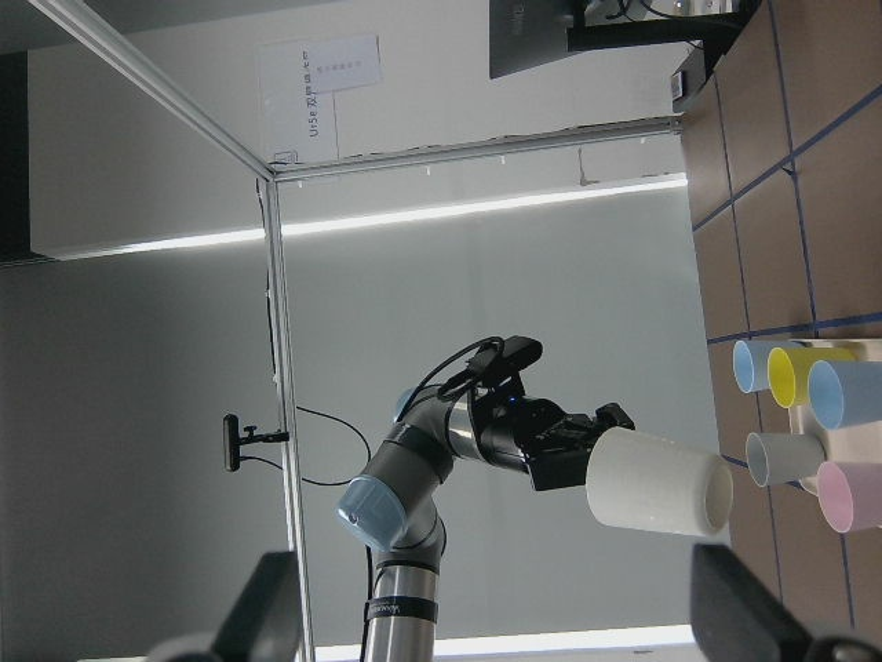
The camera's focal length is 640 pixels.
Question: Tool tip moves 50 centimetres along its heading. Still short of the cup at (648, 483) afterwards? (yes/no)
Answer: no

Question: left or right of the gripper, the cup at (648, 483)?
Answer: right

